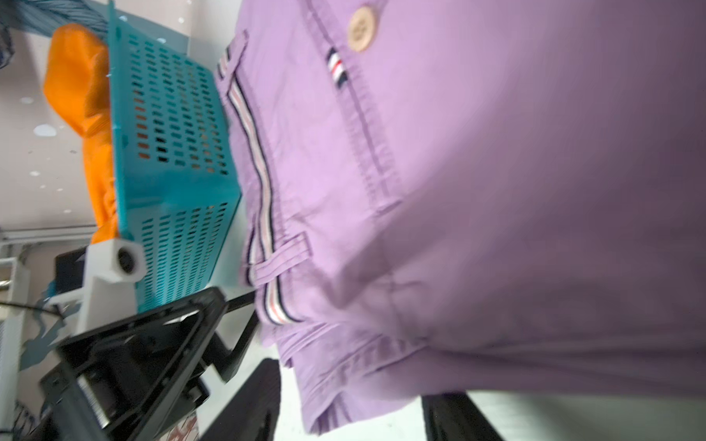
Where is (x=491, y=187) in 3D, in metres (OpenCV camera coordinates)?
(0.039, -0.009, 0.076)

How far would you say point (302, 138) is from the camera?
13.9 centimetres

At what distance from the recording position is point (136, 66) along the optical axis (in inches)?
9.96

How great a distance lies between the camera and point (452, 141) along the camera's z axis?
0.265 ft

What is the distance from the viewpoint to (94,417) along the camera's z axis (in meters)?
0.126

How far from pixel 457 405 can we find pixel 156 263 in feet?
1.084

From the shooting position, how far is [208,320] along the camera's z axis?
0.165 m

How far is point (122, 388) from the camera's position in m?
0.136

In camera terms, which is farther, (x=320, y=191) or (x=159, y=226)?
(x=159, y=226)

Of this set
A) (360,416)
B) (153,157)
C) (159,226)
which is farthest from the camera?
(159,226)

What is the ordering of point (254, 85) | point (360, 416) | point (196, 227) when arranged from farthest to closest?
point (196, 227)
point (254, 85)
point (360, 416)

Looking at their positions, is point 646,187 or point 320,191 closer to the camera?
point 646,187

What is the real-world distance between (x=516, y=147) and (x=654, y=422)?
0.229 feet

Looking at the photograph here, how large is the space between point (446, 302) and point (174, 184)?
0.242 m

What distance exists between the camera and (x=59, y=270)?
18.5 cm

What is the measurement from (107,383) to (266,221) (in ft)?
0.370

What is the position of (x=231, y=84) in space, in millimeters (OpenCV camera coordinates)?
(-97, -101, 207)

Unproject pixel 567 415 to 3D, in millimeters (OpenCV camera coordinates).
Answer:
(62, 52, 77)

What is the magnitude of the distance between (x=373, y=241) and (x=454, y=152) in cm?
4.3

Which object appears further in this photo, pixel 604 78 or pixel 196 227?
pixel 196 227

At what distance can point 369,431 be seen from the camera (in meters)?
0.143

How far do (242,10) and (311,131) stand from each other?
0.426 feet

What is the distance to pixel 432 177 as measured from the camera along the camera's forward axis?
8.7cm
